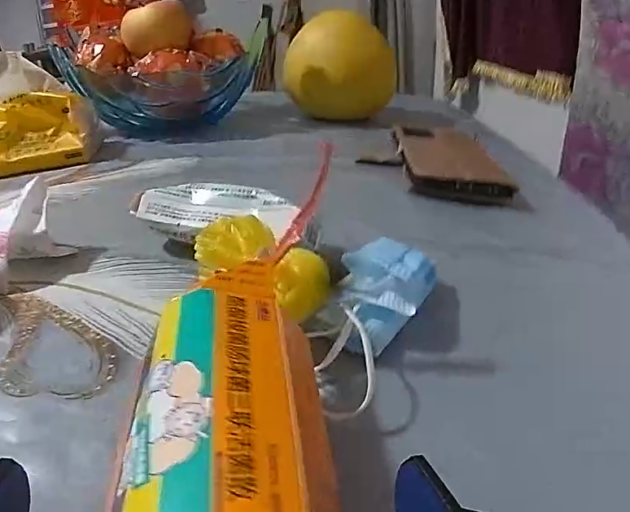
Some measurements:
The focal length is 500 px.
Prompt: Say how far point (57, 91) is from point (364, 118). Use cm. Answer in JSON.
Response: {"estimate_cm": 34.1}

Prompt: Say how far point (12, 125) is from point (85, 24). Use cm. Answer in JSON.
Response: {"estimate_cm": 176.3}

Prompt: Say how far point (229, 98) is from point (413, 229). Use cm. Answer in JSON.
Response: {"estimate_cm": 29.3}

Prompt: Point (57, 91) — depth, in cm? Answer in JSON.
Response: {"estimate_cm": 43.8}

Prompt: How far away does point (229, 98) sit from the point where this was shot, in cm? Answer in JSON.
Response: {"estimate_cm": 52.2}

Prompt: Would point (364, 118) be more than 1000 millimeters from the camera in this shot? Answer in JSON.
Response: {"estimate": false}

